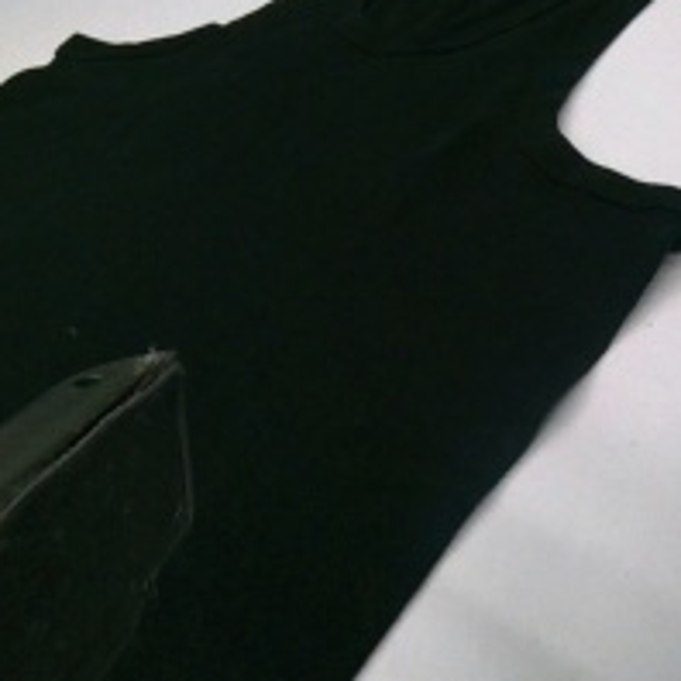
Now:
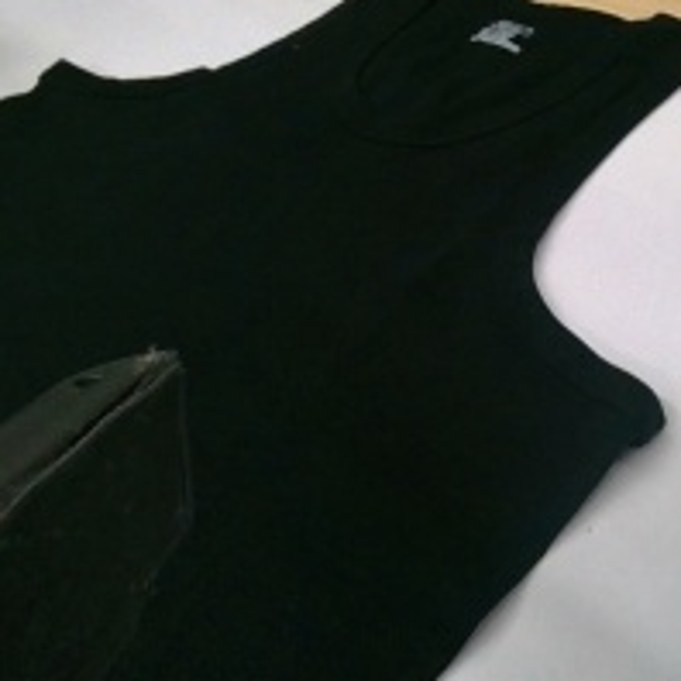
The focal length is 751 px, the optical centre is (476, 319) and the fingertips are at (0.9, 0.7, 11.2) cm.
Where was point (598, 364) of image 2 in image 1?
[637, 186]
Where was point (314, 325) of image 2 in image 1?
[346, 199]
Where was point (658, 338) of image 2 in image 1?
out of view
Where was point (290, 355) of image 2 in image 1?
[324, 227]
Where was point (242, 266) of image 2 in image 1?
[268, 166]
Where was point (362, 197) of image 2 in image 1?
[381, 97]
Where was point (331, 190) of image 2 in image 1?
[350, 97]
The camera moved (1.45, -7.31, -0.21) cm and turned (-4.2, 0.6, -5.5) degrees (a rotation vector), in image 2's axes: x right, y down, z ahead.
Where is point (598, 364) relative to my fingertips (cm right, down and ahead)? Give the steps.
In image 1: (637, 186)
Lens distortion: small
Corrected for the turn = (637, 186) rotated by (4.2, -0.6, 5.5) degrees = (646, 145)
Disparity in y = 145 − 364 = -219 px
Pixels from centre = 145 − 319 = -174 px
Depth = (focal length × move down − pixels from centre × move ahead) ÷ disparity = (751 × (-7.31) − (-174) × (-0.21)) ÷ (-219) = (-5489.81 − 36.54) ÷ (-219) = -5526.35 ÷ (-219) = 25.2 cm
Right of the camera = (x − centre x) × depth ÷ focal length = (598 − 476) × 25.2 ÷ 751 = 4.1 cm
Down from the camera = (y − centre y) × depth ÷ focal length = (364 − 319) × 25.2 ÷ 751 = 1.5 cm
From the fingertips = (right, down, depth) − fingertips = (4.1, 1.5, 25.2) − (0.9, 0.7, 11.2) = (3.2, 0.8, 14.0) cm
Between the fingers? no
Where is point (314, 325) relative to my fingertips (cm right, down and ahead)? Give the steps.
In image 1: (346, 199)
Lens distortion: small
Corrected for the turn = (346, 199) rotated by (4.2, -0.6, 5.5) degrees = (351, 129)
Disparity in y = 129 − 325 = -196 px
Pixels from centre = 129 − 319 = -190 px
Depth = (focal length × move down − pixels from centre × move ahead) ÷ disparity = (751 × (-7.31) − (-190) × (-0.21)) ÷ (-196) = (-5489.81 − 39.9) ÷ (-196) = -5529.71 ÷ (-196) = 28.2 cm
Right of the camera = (x − centre x) × depth ÷ focal length = (314 − 476) × 28.2 ÷ 751 = -6.1 cm
Down from the camera = (y − centre y) × depth ÷ focal length = (325 − 319) × 28.2 ÷ 751 = 0.2 cm
From the fingertips = (right, down, depth) − fingertips = (-6.1, 0.2, 28.2) − (0.9, 0.7, 11.2) = (-7.0, -0.5, 17.0) cm
Between the fingers? no
